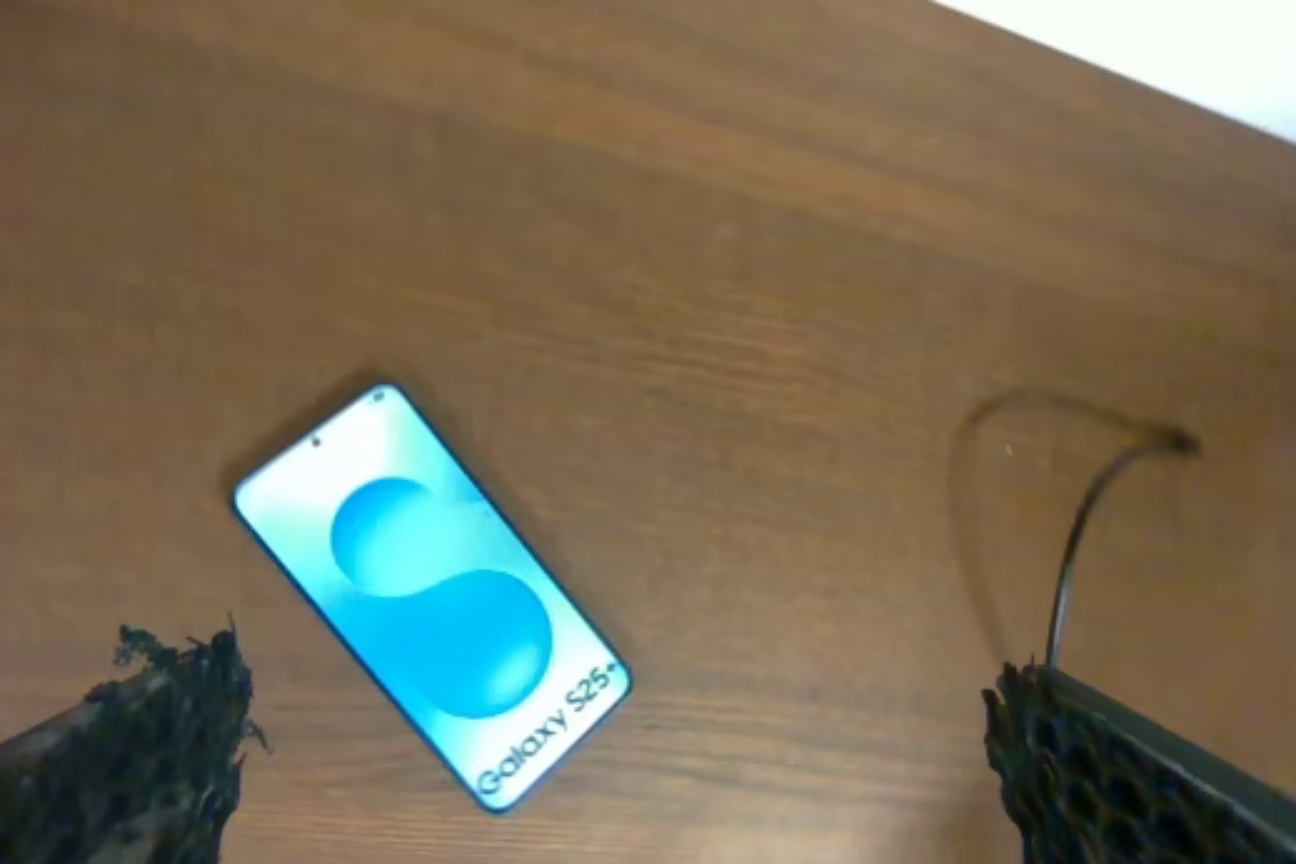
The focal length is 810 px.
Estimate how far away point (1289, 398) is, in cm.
49.8
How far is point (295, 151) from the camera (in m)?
0.331
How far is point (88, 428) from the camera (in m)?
0.291
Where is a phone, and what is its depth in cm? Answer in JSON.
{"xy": [370, 515], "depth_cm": 30.8}
